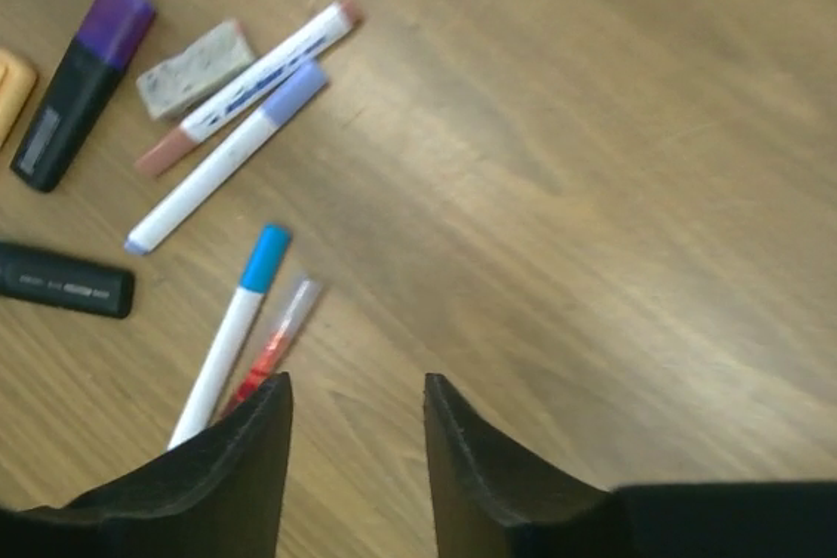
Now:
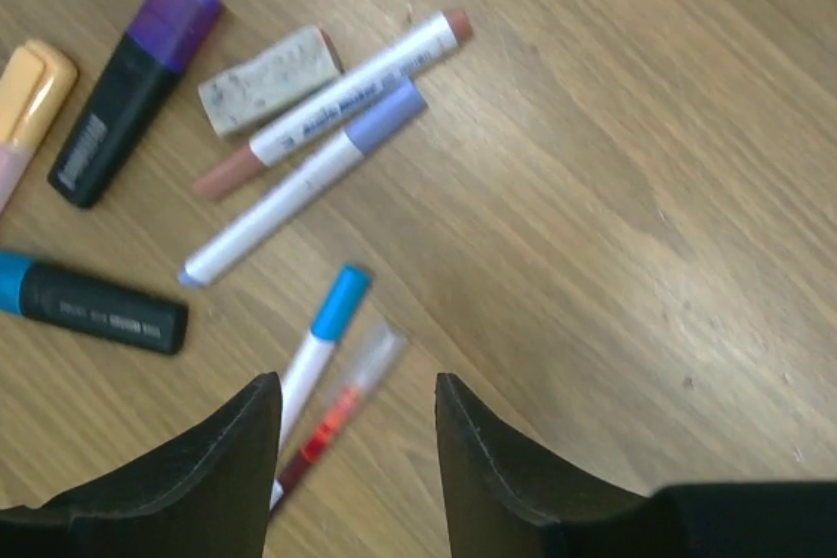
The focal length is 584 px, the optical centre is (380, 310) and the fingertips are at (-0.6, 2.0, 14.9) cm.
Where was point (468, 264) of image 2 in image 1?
[372, 215]
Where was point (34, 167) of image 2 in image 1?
[0, 161]
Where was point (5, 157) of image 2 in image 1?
out of view
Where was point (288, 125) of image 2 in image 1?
[213, 104]
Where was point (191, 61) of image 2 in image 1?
[132, 59]
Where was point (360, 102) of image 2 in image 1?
[273, 82]
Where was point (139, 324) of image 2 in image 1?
[91, 291]
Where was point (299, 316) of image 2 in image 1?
[230, 274]
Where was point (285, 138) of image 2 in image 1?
[211, 116]
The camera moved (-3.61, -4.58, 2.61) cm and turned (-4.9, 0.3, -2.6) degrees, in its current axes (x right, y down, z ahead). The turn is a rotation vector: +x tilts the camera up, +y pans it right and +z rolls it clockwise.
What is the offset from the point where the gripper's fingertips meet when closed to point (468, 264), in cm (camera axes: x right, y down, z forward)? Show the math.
Same point in image 1: (372, 215)
Lens distortion: small
With the camera's turn undone = (372, 215) rotated by (4.9, -0.3, 2.6) degrees = (374, 163)
Parallax in y = 163 − 264 = -101 px
Pixels from centre = 163 − 310 = -147 px
Depth = (focal length × move down − pixels from centre × move ahead) ÷ parallax = (584 × (-4.58) − (-147) × 2.61) ÷ (-101) = (-2674.72 − (-383.67)) ÷ (-101) = -2291.05 ÷ (-101) = 22.7 cm
Right of the camera = (x − centre x) × depth ÷ focal length = (468 − 380) × 22.7 ÷ 584 = 3.4 cm
Down from the camera = (y − centre y) × depth ÷ focal length = (264 − 310) × 22.7 ÷ 584 = -1.8 cm
From the fingertips = (right, down, depth) − fingertips = (3.4, -1.8, 22.7) − (-0.6, 2.0, 14.9) = (4.0, -3.8, 7.8) cm
Would the fingertips close on that exact spot? no
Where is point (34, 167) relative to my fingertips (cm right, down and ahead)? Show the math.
Same point in image 1: (0, 161)
Lens distortion: small
With the camera's turn undone = (0, 161) rotated by (4.9, -0.3, 2.6) degrees = (-6, 88)
Parallax in y = 88 − 167 = -79 px
Pixels from centre = 88 − 310 = -222 px
Depth = (focal length × move down − pixels from centre × move ahead) ÷ parallax = (584 × (-4.58) − (-222) × 2.61) ÷ (-79) = (-2674.72 − (-579.42)) ÷ (-79) = -2095.3 ÷ (-79) = 26.5 cm
Right of the camera ≈ -15.9 cm
Down from the camera ≈ -6.6 cm
From the fingertips = (right, down, depth) − fingertips = (-15.9, -6.6, 26.5) − (-0.6, 2.0, 14.9) = (-15.3, -8.6, 11.6) cm
Would the fingertips close on that exact spot? no
